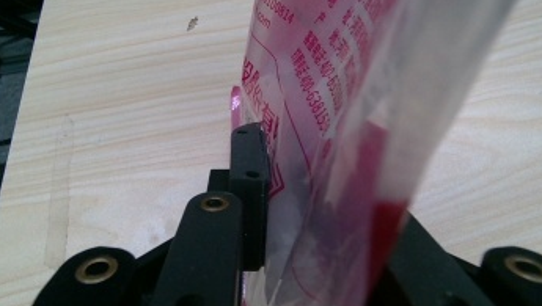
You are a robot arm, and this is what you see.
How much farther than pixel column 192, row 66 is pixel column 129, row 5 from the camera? 0.038 meters behind.
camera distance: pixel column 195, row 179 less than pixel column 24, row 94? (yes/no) Yes.
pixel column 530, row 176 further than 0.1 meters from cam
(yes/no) Yes.
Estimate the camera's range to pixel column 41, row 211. Close to 0.158 meters.
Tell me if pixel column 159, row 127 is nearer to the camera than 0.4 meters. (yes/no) Yes.
